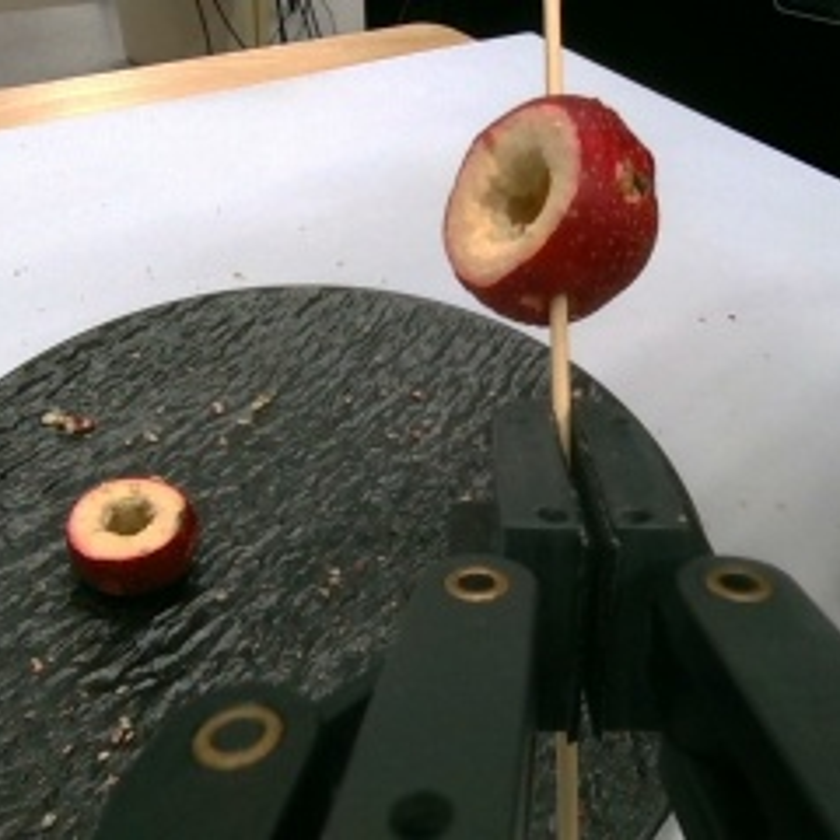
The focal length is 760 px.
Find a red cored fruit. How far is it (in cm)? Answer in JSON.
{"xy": [131, 519], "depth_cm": 18.9}
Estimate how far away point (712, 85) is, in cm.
60.6
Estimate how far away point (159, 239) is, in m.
0.315
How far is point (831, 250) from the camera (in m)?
0.393
